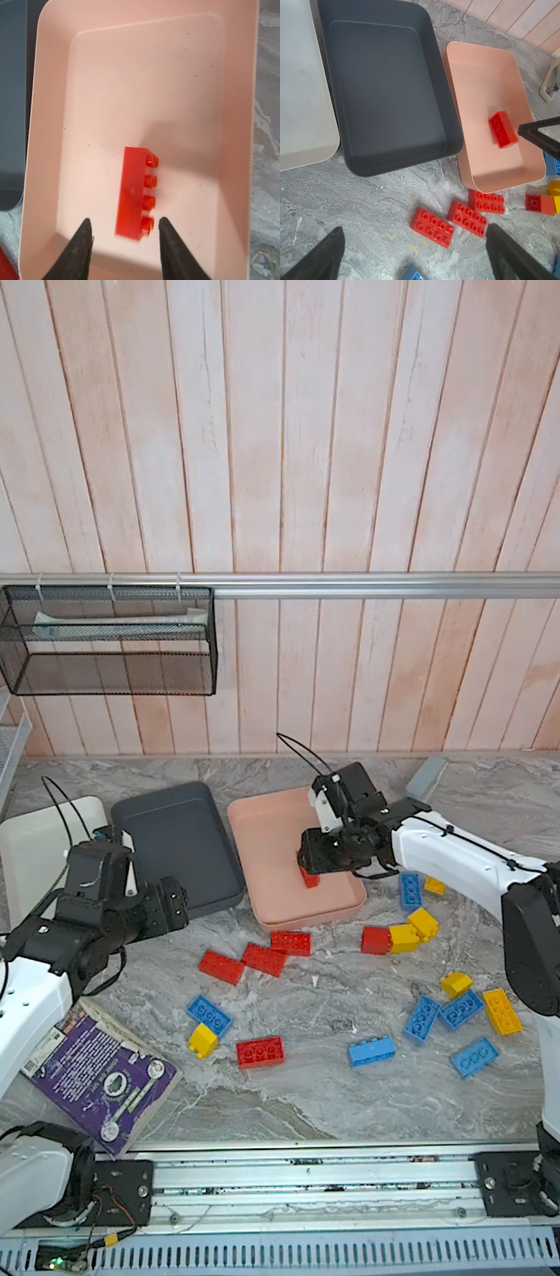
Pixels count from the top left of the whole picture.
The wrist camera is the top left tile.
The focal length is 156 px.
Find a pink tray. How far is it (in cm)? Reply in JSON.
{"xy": [130, 85], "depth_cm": 16.7}
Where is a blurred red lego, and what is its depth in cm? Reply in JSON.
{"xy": [134, 194], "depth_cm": 11.9}
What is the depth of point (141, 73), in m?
0.16
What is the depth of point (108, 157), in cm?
17.0
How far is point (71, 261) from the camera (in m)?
0.06
